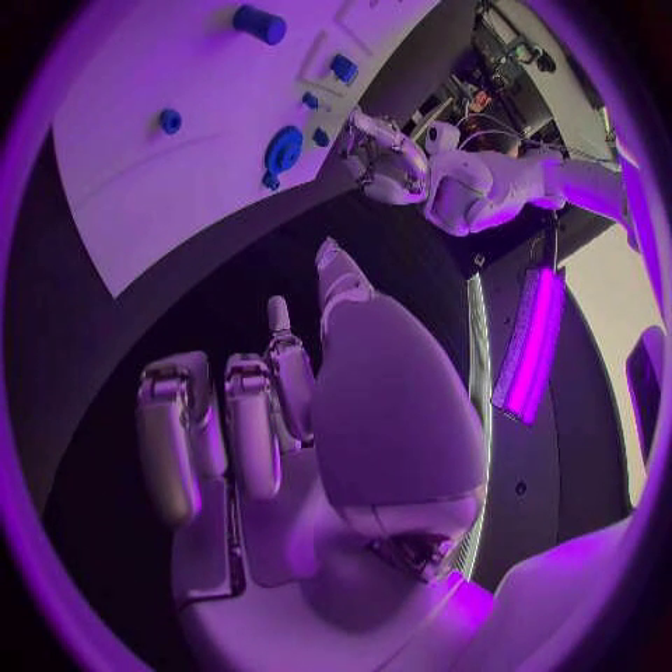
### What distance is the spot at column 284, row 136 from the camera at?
18.3 centimetres.

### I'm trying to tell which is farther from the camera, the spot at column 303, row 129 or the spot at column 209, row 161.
The spot at column 303, row 129.

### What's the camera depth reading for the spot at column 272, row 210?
34.4 centimetres.

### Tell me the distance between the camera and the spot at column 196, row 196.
15.6 centimetres.

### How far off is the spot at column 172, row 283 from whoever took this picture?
22.5 centimetres.

